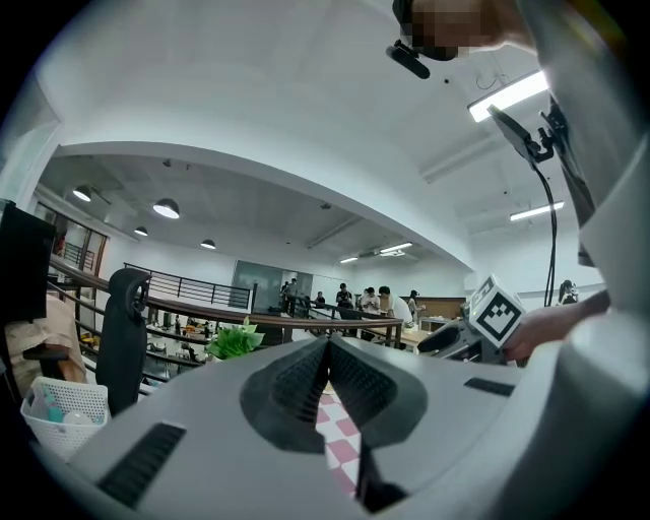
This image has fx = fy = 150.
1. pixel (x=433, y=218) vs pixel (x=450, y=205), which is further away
Pixel (x=450, y=205).
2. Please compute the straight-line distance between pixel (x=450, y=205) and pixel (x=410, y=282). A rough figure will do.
Approximately 10 feet.
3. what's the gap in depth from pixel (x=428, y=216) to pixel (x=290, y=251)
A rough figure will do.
Approximately 13 feet.
